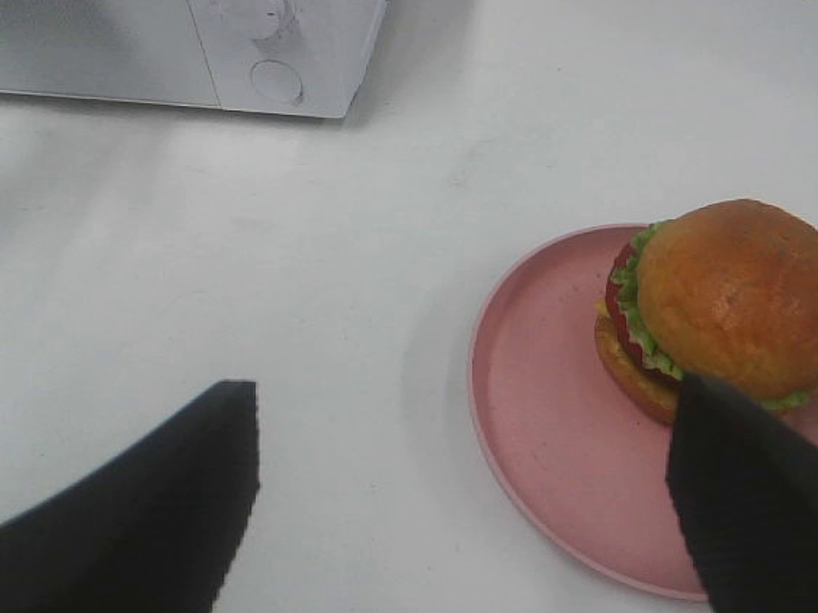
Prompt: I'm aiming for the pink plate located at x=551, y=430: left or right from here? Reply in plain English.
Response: Pretty sure it's right.

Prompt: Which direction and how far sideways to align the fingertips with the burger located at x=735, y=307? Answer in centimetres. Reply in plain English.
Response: Best guess: 11.6 centimeters right.

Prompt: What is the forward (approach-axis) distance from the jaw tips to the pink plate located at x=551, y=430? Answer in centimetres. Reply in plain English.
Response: Still 21.6 centimeters.

